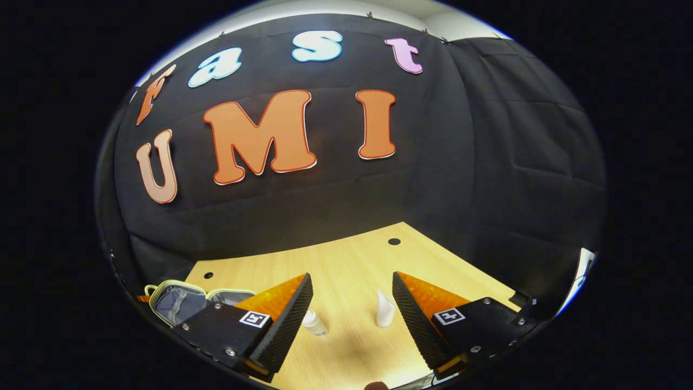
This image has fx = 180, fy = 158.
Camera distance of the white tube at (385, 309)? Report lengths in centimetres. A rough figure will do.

Roughly 27 centimetres

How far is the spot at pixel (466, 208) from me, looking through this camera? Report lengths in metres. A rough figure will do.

Roughly 0.72 metres

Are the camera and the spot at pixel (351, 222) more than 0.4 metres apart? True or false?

True

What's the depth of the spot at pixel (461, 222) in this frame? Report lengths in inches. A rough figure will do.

Roughly 30 inches

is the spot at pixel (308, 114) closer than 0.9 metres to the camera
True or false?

True

